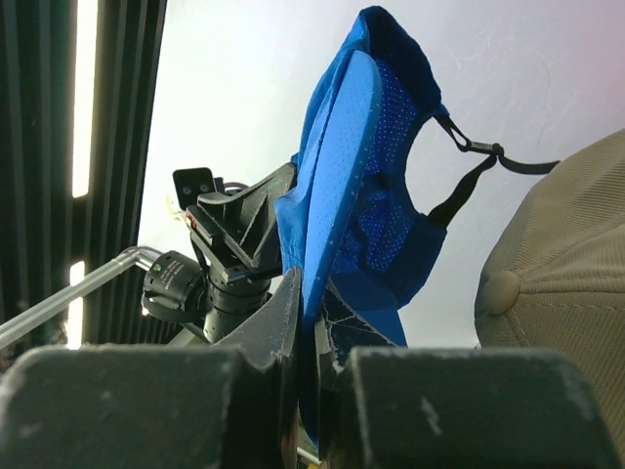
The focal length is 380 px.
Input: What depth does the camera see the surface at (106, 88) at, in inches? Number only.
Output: 89.3
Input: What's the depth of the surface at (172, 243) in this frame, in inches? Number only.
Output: 41.3
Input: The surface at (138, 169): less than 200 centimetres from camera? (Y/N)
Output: N
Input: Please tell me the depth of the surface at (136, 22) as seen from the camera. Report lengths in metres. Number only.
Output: 2.335
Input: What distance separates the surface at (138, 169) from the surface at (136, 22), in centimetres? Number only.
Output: 96.6
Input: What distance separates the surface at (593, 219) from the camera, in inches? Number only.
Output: 5.3
